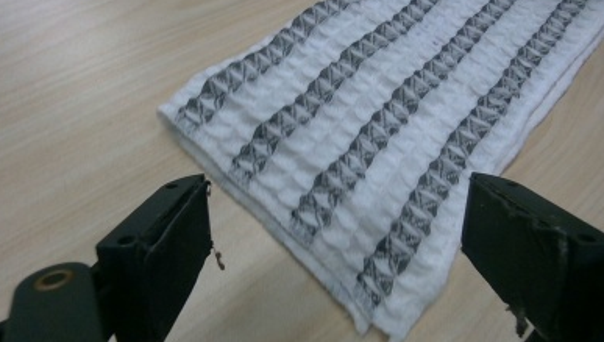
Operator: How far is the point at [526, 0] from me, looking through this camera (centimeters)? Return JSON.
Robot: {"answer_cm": 21.9}
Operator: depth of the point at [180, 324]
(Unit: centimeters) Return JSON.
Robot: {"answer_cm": 12.0}
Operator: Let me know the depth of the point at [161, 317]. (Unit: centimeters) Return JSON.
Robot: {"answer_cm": 7.0}
